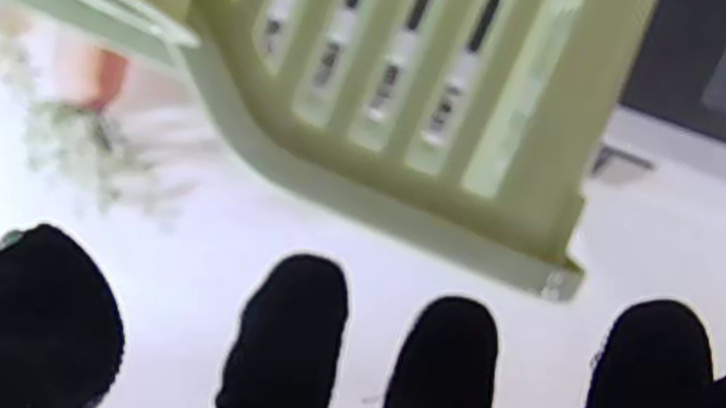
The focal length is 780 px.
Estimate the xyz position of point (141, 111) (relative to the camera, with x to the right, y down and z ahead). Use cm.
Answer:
(-23.4, -9.5, 82.8)

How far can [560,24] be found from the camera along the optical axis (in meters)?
0.260

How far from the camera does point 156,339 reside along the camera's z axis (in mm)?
818

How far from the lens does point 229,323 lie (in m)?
0.784

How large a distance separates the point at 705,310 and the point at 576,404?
0.129 m

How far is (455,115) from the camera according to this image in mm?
259

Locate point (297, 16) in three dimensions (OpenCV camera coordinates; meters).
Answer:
(-0.021, -0.059, 0.256)

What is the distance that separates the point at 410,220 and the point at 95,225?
67.4 cm

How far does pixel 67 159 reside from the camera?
85.7 centimetres

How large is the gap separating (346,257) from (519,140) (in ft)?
1.597

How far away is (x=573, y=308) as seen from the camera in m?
0.659

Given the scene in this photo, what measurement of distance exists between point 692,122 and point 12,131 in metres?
0.692

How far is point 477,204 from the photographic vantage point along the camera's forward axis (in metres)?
0.260

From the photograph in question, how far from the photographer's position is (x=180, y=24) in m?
0.219

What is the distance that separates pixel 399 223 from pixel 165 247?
0.611m

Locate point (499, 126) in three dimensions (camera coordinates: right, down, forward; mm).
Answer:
(44, -24, 261)

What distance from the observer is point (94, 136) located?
0.846m

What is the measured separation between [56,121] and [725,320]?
27.14 inches
